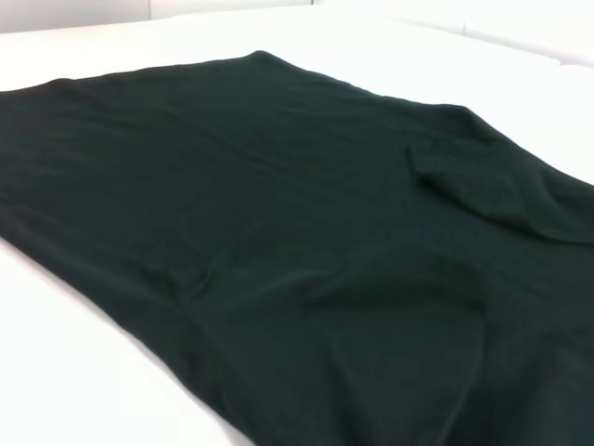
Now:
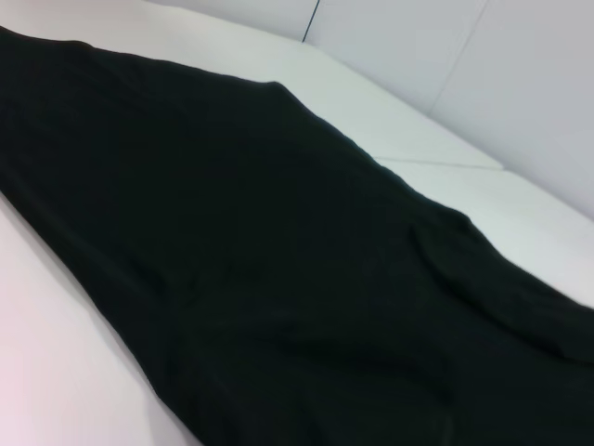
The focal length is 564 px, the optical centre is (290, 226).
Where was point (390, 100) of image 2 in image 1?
[420, 32]
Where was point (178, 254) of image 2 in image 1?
[259, 272]
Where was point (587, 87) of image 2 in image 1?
out of view
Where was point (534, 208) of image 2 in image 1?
out of view
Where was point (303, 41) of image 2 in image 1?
out of view
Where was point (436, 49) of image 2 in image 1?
out of view
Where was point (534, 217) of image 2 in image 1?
out of view
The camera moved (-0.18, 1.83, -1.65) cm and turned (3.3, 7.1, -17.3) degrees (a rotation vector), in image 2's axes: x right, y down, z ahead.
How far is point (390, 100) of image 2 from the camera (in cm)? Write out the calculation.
In image 1: (420, 32)
Lens distortion: small
Corrected for the turn = (420, 32) rotated by (-3.3, -7.1, 17.3) degrees = (392, 107)
Disparity in y = 107 - 100 = 7 px, too small to triangulate
Estimated depth ~ 115.0 cm
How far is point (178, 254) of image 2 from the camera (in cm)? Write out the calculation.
In image 1: (259, 272)
Lens distortion: small
Corrected for the turn = (259, 272) rotated by (-3.3, -7.1, 17.3) degrees = (171, 283)
Disparity in y = 283 - 254 = 29 px
Pixels from centre = 283 - 226 = 57 px
Depth = (focal length * move down - pixels from centre * move ahead) / disparity = (564 * 1.83 - 57 * (-1.65)) / 29 = (1032.12 - (-94.05)) / 29 = 1126.17 / 29 = 38.8 cm
